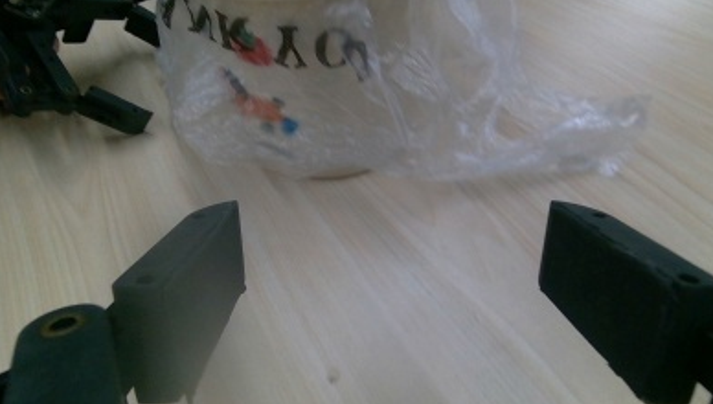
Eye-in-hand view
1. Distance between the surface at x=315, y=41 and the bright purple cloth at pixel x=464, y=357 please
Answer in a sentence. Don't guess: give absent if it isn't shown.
absent
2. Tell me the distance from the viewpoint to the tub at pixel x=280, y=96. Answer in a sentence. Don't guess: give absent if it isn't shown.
The depth is 191 millimeters.
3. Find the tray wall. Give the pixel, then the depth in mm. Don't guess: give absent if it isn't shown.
absent
